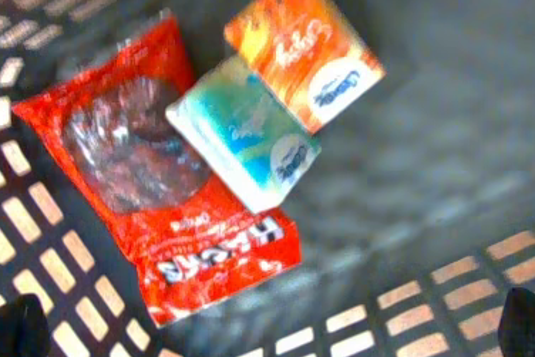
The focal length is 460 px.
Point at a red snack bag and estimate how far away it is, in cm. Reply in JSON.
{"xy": [205, 248], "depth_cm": 26.8}
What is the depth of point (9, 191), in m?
0.250
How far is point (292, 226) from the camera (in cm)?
27.2
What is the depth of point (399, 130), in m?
0.276
